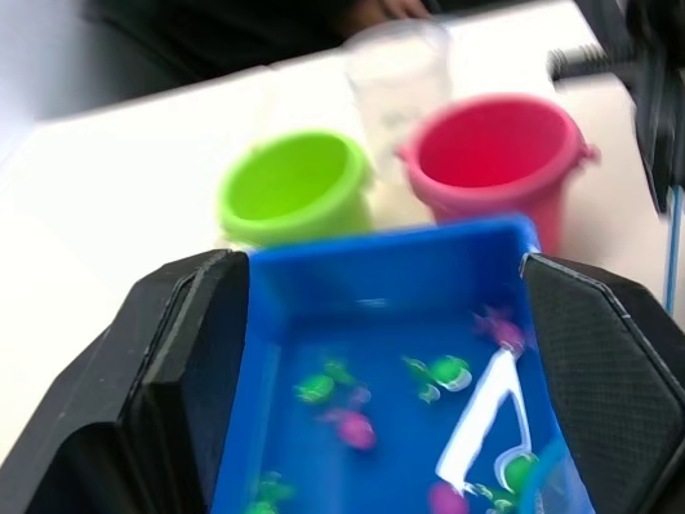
**Compute the depth of point (600, 479) in camera coordinates.
[A] 1.4 in [B] 2.7 in [C] 5.3 in**
B

**Compute the depth of point (334, 4) in camera coordinates.
[A] 32.4 in [B] 124.3 in [C] 63.4 in**
A

**Compute the depth of point (248, 27) in camera coordinates.
[A] 139.9 in [B] 34.3 in [C] 69.2 in**
B

**Compute the depth of point (666, 57) in camera coordinates.
[A] 3.3 in [B] 6.0 in [C] 1.0 in [D] 1.8 in**
B

